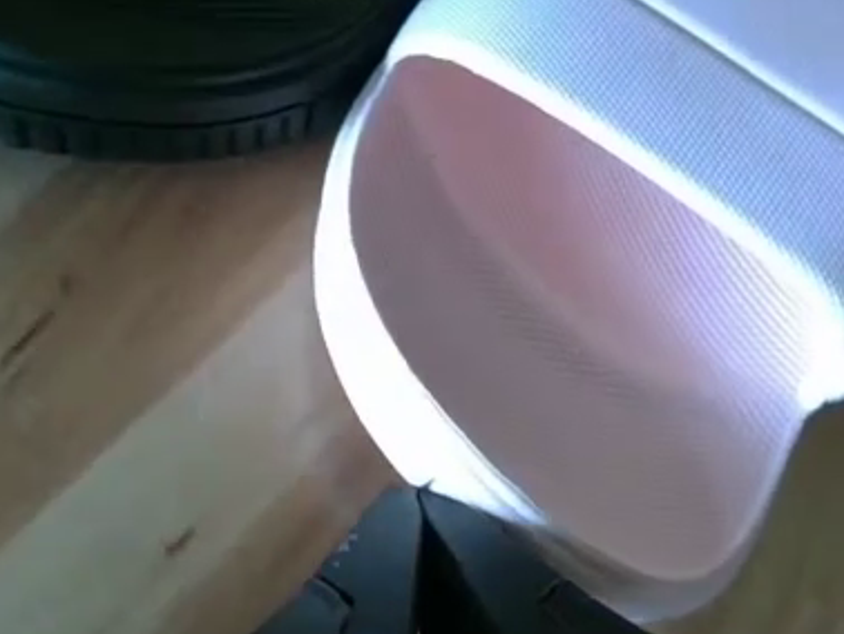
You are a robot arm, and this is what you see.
Input: remaining gripper advance to the pink slide at column 626, row 327?
Output: 2.0 centimeters
Input: Compute the lateral displacement of the pink slide at column 626, row 327 from the center of the fingertips.
a: left: 3.4 centimeters b: right: 3.4 centimeters
Output: b
Input: up or down in the cam view to aim at the pink slide at column 626, row 327
a: down b: up
Output: b
